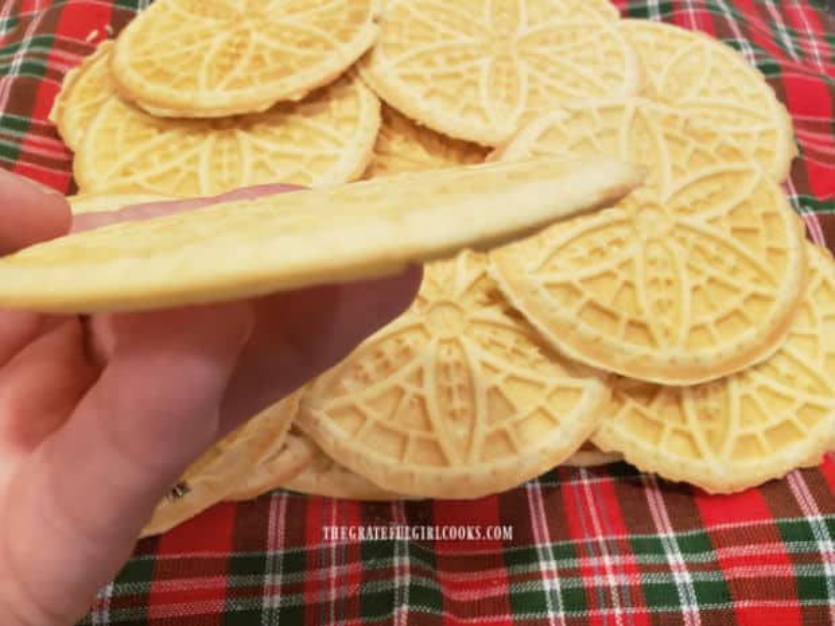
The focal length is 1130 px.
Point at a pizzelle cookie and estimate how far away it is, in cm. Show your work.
Position in the image: (661, 252)
Endpoints: (503, 158), (788, 327)
Span in the image = √((788 - 503)² + (327 - 158)²) = 331 px
Physical span ≈ 12.0 cm
Depth = focal length · physical span / span in the image = 1130 · 12.0 / 331 = 41.0 cm
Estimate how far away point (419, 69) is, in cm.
46.8
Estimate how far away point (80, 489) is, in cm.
26.9
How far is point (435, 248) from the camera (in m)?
0.226
